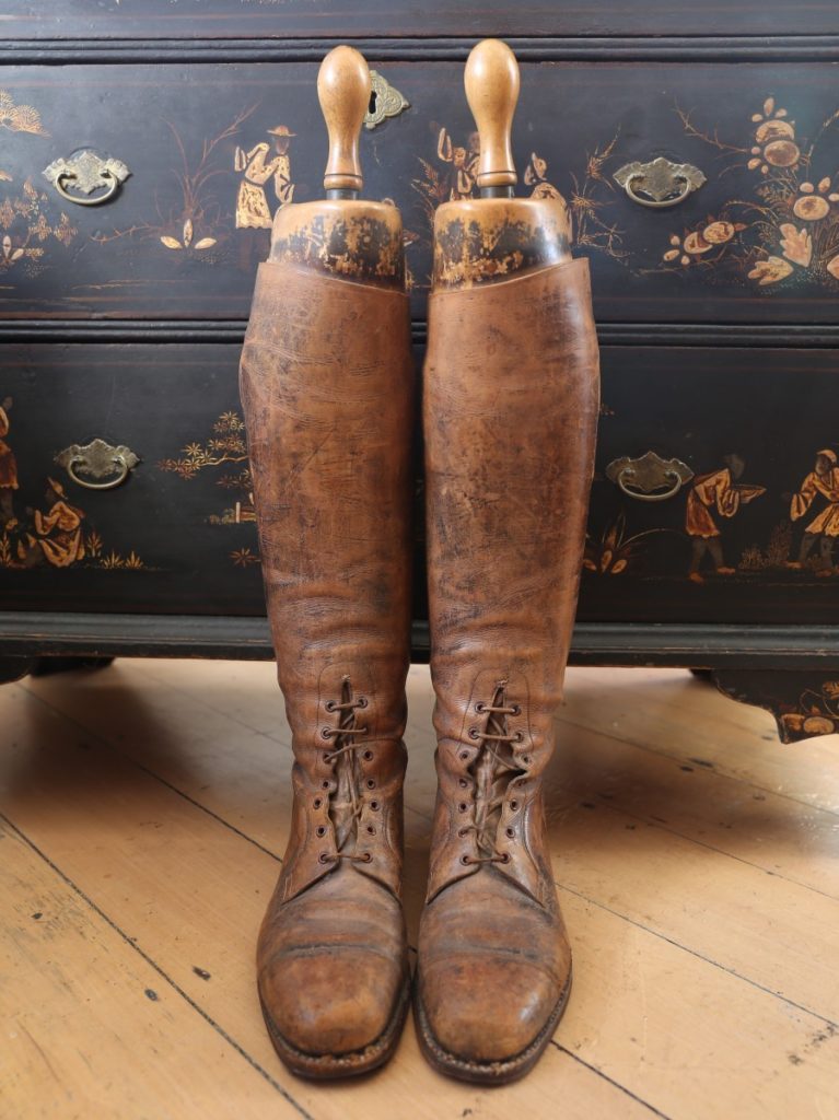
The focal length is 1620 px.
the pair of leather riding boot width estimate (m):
0.19
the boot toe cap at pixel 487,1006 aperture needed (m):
0.08
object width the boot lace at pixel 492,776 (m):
0.04
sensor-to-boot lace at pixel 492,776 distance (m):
1.05
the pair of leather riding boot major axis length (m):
0.54
